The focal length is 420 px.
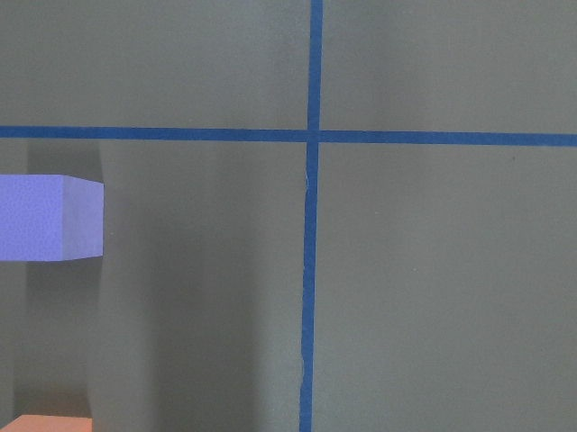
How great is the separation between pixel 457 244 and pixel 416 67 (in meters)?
0.150

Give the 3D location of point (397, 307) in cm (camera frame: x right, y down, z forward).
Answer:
(9.0, 7.7, 34.4)

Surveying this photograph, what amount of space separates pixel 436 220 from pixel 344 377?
150 millimetres

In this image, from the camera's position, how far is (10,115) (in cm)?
35.3

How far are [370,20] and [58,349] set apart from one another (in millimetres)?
381

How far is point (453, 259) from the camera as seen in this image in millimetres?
343

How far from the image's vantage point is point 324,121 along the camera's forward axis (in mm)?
346

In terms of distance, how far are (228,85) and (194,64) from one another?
34mm

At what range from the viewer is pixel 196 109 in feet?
1.146

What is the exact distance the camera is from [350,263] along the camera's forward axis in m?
0.345

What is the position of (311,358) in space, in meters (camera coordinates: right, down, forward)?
(0.019, 0.120, 0.345)

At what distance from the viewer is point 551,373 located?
34.0 cm

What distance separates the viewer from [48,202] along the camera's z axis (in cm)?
28.9

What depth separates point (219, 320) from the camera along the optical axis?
13.65 inches

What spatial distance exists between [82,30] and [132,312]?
24.4 cm

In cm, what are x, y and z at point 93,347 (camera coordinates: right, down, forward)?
(-16.4, 11.2, 34.9)

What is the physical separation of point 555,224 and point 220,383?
0.307 meters

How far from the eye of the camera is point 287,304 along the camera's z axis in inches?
13.61
